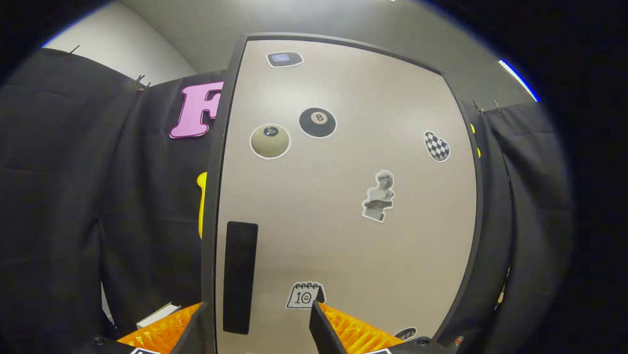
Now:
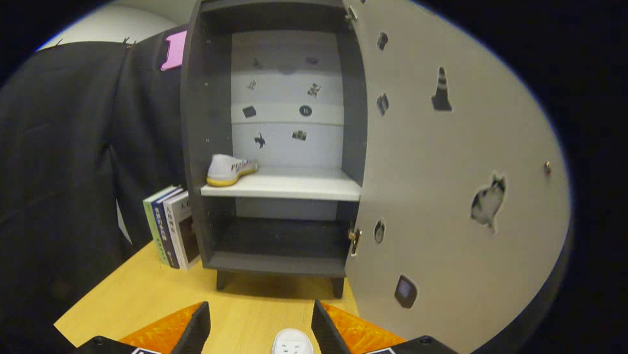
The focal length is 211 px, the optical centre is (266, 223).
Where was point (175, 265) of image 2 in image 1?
out of view
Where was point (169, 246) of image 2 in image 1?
out of view
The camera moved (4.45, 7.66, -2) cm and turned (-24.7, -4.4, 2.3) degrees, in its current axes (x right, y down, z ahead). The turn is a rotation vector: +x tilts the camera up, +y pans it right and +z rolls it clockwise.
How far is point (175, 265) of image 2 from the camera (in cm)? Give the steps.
Same point in image 1: out of view, so can't triangulate
Depth ≈ 39.3 cm
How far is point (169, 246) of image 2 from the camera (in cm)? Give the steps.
Same point in image 1: out of view, so can't triangulate
Depth ≈ 37.6 cm
